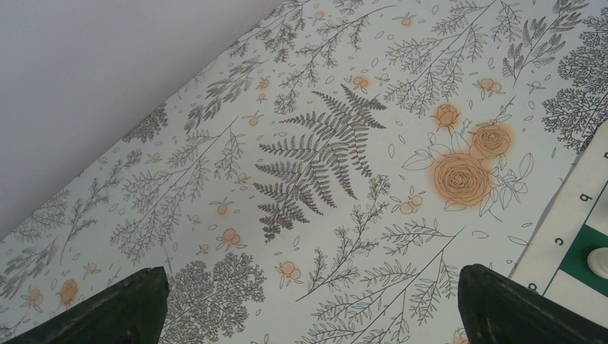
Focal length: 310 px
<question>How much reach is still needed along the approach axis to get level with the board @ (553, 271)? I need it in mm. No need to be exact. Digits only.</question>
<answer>90</answer>
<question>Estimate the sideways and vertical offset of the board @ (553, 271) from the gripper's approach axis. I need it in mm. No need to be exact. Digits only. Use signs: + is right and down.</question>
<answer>165, 78</answer>
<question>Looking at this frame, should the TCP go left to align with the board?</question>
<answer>No.</answer>
